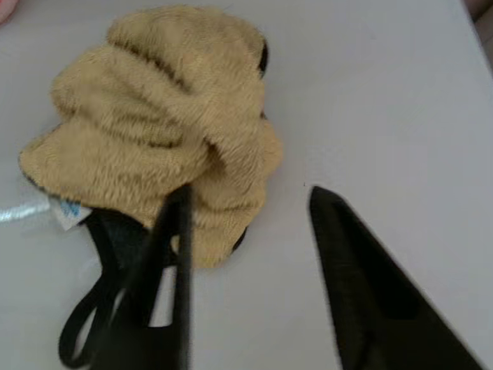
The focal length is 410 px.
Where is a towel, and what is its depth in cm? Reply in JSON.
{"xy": [163, 125], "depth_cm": 16.9}
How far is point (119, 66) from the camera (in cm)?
16.7
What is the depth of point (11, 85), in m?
0.248
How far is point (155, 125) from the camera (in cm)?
17.0
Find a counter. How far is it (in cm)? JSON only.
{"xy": [389, 110], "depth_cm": 25.4}
